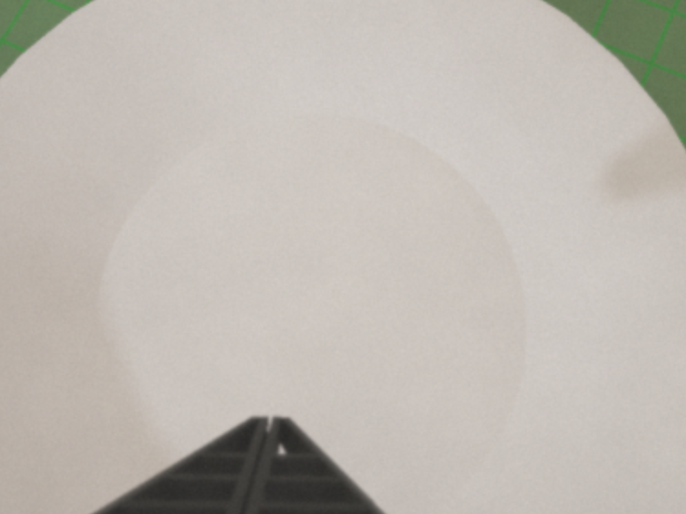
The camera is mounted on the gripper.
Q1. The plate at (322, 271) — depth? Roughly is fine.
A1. 17 cm.

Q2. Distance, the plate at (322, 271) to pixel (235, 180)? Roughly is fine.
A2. 4 cm.

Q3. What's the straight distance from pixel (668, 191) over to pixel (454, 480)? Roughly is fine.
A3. 9 cm.

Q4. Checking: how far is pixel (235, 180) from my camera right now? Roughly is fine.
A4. 18 cm.

